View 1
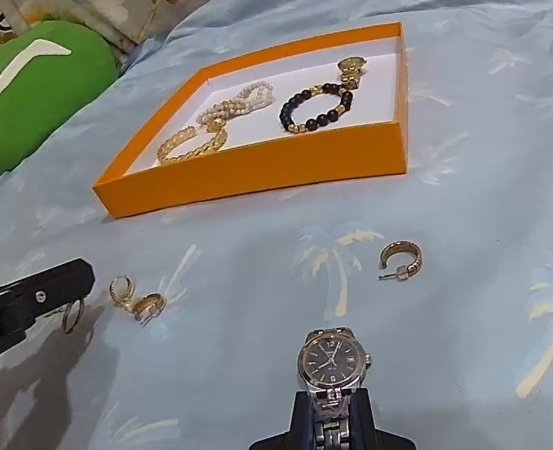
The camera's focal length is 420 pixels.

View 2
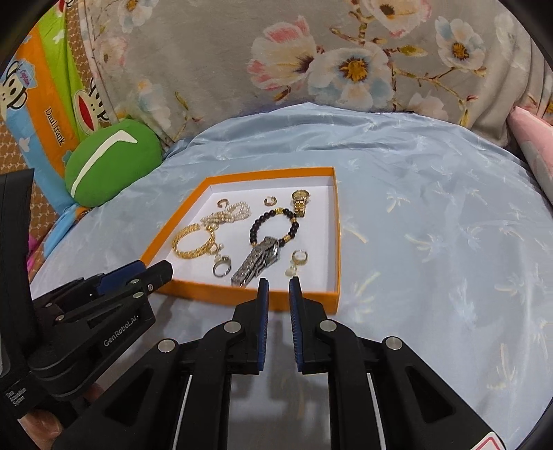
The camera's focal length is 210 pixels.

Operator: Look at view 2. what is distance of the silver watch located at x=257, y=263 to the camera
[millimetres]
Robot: The depth is 202 millimeters.
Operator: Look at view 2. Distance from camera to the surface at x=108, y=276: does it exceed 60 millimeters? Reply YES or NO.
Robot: YES
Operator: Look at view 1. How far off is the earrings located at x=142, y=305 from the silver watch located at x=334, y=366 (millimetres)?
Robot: My estimate is 119 millimeters.
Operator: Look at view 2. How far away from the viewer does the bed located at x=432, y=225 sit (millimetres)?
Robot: 203 millimeters.
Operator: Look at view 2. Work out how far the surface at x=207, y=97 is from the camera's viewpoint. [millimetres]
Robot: Looks like 502 millimeters.
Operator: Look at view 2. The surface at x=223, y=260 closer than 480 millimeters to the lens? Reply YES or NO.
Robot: YES
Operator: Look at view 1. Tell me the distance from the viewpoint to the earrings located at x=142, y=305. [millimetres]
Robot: Approximately 209 millimeters.
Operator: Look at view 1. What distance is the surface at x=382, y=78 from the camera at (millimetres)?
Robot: About 319 millimeters.
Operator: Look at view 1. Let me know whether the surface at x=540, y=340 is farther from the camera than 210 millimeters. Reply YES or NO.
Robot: NO
